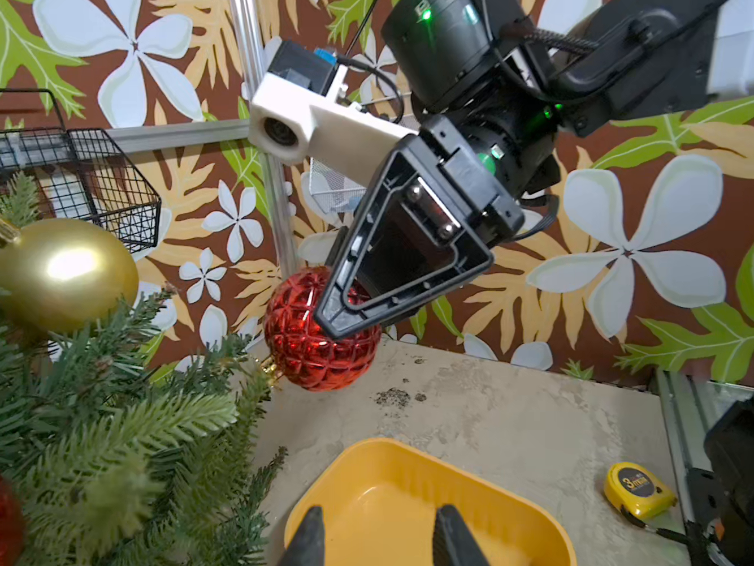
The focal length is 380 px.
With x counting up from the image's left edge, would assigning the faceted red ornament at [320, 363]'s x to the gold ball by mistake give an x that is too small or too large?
too large
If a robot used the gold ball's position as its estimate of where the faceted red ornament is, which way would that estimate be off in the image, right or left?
left
